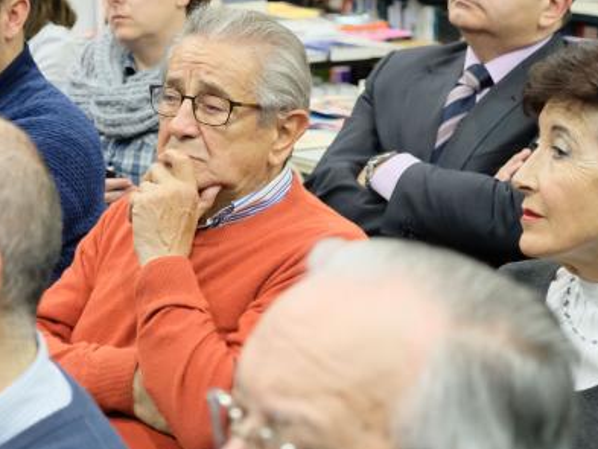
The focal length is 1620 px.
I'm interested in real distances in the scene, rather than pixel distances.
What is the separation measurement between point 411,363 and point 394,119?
224 centimetres

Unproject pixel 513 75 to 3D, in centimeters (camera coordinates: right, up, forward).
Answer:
(45, 32, 346)

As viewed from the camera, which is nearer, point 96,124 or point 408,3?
point 96,124

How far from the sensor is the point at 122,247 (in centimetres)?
257

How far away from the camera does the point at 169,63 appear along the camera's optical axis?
8.70ft

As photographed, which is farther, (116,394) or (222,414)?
(116,394)

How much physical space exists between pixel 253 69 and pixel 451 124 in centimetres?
98

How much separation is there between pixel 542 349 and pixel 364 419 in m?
0.16

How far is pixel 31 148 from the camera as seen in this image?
6.15 ft

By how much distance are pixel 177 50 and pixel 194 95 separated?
101 millimetres

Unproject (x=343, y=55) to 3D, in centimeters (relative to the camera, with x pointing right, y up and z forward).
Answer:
(14, 54, 521)

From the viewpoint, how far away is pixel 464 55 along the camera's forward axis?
3.62 metres

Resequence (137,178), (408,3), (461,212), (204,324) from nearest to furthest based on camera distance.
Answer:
(204,324)
(461,212)
(137,178)
(408,3)

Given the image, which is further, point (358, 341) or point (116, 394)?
point (116, 394)

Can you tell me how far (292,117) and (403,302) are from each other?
1.27 m

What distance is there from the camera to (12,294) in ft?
5.93

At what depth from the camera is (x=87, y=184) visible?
3127 mm

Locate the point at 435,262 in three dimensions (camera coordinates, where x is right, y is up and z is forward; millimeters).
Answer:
(119, -33, 1425)

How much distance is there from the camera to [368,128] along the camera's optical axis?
3600 millimetres

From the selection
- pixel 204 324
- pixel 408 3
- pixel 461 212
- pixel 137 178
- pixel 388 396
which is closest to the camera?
pixel 388 396

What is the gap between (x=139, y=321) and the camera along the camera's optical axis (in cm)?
233

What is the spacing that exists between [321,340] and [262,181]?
4.11 feet

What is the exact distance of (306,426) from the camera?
136 centimetres
